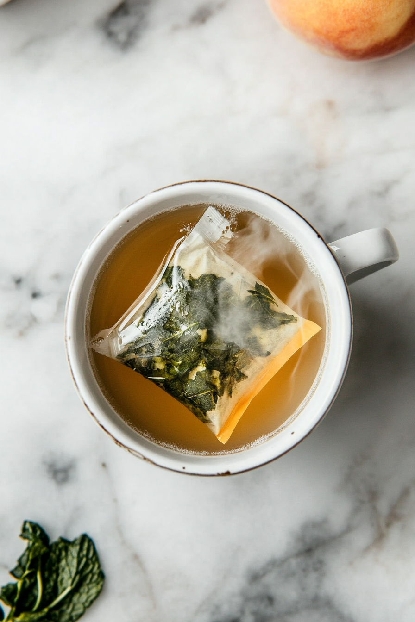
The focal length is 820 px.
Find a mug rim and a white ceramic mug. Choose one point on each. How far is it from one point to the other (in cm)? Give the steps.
Mug rim: at (84, 361), depth ≈ 27.8 cm
White ceramic mug: at (336, 309), depth ≈ 27.2 cm
Difference in the image plane ≈ 8.6 cm
Depth difference = 27.8 - 27.2 = 0.6 cm
Distance = √(difference in the image plane² + depth difference²) = √(8.6² + 0.6²) = 8.6 cm
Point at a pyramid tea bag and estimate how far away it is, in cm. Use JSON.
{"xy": [206, 329], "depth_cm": 28.9}
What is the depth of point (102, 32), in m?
0.326
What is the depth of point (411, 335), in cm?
32.3
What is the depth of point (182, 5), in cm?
32.7
